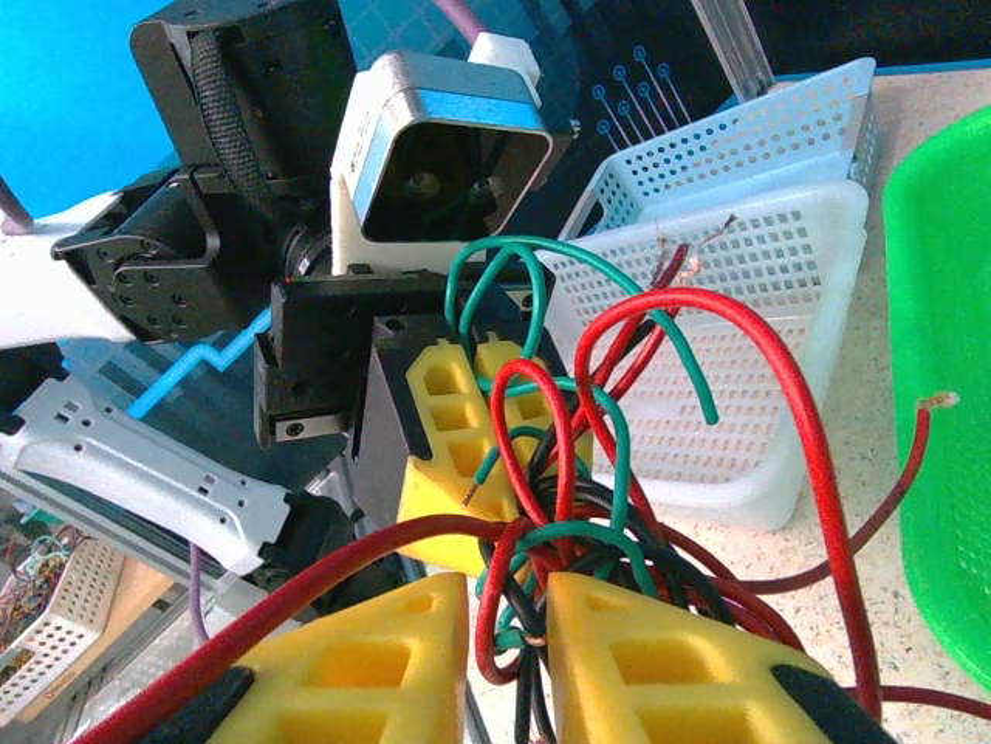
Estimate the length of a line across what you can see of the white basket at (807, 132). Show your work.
Actual size ≈ 29.5 cm
Edge pixels: (598, 169), (875, 121)
Apparent size = √((875 − 598)² + (169 − 121)²) = 281 px
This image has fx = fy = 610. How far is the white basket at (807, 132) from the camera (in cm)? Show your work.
Depth = focal length × actual size / apparent size = 610 × 29.5 / 281 = 64.0 cm
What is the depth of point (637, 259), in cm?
55.5
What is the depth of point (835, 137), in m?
0.590
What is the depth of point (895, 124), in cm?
57.9
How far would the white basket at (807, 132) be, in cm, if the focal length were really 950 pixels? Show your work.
Depth = focal length × actual size / apparent size = 950 × 29.5 / 281 = 99.7 cm
